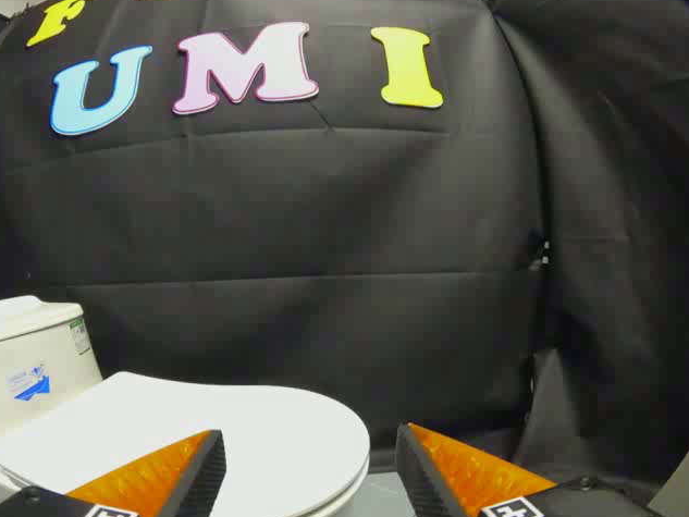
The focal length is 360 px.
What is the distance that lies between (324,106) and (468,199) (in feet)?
1.38

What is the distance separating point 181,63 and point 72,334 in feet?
2.64

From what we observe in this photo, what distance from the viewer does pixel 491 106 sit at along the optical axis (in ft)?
2.71

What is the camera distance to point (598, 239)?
0.68m

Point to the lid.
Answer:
(257,446)

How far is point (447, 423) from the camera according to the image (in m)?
0.81

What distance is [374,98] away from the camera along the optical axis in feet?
2.58

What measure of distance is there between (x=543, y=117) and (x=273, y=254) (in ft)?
2.69

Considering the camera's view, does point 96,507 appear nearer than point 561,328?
Yes

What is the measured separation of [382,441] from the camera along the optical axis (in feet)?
2.56

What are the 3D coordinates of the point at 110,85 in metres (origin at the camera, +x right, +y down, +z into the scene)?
(-0.607, -0.560, 0.699)

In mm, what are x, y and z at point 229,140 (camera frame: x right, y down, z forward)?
(-254, -312, 742)

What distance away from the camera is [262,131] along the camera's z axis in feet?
2.47

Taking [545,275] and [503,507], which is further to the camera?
[545,275]

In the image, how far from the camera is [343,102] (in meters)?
0.78

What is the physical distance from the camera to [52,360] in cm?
28.5

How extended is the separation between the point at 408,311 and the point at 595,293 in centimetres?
46.2
